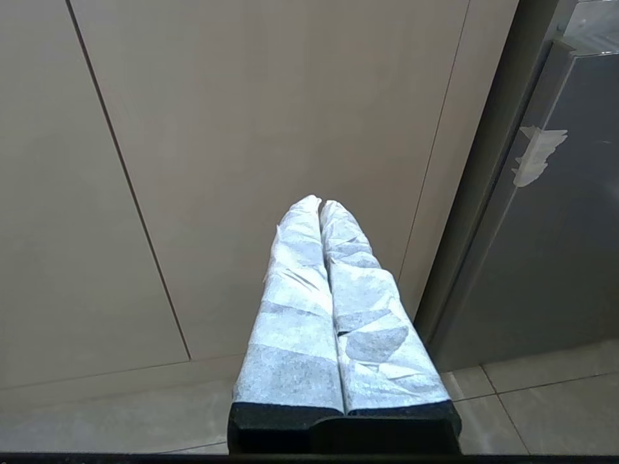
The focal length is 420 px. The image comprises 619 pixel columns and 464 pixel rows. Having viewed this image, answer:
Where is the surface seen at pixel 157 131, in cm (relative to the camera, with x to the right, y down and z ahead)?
(-19.4, -12.8, 52.4)

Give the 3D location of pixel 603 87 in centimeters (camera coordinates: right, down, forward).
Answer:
(36.1, -17.8, 53.8)

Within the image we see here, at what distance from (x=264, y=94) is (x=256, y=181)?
135 mm

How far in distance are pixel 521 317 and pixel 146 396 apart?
34.26 inches

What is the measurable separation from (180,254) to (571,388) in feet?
3.34

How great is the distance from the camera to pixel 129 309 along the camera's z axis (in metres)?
0.75

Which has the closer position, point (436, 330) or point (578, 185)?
point (578, 185)

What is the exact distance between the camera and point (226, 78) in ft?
1.64

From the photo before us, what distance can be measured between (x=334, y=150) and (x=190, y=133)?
20.4 centimetres

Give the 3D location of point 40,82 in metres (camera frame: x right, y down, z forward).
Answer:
(-0.300, -0.167, 0.448)

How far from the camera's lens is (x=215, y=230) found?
66.3 cm

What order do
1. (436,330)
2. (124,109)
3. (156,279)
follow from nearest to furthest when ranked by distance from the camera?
(124,109)
(156,279)
(436,330)

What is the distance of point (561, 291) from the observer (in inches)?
34.29

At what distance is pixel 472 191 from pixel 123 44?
58.4cm

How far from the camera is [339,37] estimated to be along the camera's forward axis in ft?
1.63

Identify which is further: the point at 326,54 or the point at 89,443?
the point at 89,443

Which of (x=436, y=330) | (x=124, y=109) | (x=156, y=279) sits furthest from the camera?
(x=436, y=330)

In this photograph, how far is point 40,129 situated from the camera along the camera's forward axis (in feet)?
1.58

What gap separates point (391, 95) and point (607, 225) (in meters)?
0.46

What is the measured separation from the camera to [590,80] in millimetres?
532

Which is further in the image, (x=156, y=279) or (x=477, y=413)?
(x=477, y=413)

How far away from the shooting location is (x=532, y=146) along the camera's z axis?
60.1 cm

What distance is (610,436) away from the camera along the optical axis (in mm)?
997
